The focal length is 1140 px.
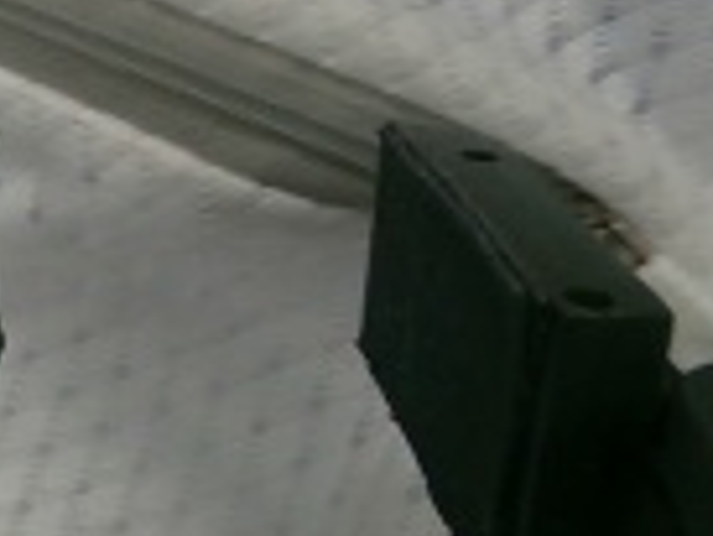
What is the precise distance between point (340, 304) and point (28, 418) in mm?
38

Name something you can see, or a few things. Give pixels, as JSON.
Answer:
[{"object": "zipper band", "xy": [28, 2]}, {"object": "mesh", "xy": [158, 330]}]

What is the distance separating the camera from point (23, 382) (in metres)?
0.122

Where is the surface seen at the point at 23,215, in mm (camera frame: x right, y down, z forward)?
(-36, -5, 118)

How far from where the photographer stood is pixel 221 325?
116 millimetres

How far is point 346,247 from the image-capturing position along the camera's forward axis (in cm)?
10.9

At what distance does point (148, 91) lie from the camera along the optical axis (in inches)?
4.24

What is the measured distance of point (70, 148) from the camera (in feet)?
0.369

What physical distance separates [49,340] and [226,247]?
0.080 ft

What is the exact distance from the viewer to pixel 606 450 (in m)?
0.078

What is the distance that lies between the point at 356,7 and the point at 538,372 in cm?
4.2

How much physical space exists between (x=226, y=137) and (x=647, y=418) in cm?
4.6

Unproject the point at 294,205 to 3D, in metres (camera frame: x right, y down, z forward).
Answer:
(-0.006, -0.006, 0.108)

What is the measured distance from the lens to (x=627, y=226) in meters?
0.114

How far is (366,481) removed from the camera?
0.115 metres
